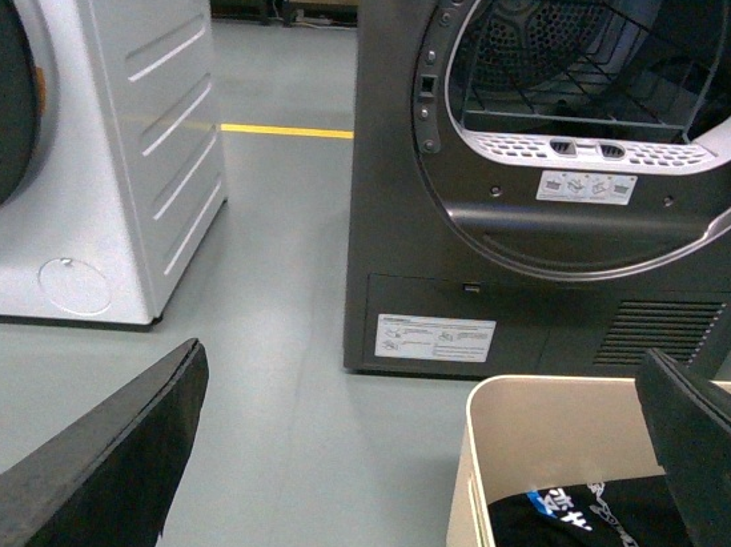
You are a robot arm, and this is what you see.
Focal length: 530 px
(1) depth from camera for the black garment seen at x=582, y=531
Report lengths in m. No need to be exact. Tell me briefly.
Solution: The distance between the lens and the black garment seen at x=582, y=531 is 0.58 m.
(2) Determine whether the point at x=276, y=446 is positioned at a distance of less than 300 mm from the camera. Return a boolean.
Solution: false
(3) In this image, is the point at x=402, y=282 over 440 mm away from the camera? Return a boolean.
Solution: true
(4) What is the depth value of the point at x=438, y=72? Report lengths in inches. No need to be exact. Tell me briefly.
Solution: Measured from the camera, the point at x=438, y=72 is 23 in away.
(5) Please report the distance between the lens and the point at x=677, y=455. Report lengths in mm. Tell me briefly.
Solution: The point at x=677, y=455 lies at roughly 88 mm from the camera.
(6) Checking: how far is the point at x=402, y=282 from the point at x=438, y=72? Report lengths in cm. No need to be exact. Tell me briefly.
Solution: Straight-line distance, the point at x=402, y=282 to the point at x=438, y=72: 28 cm.
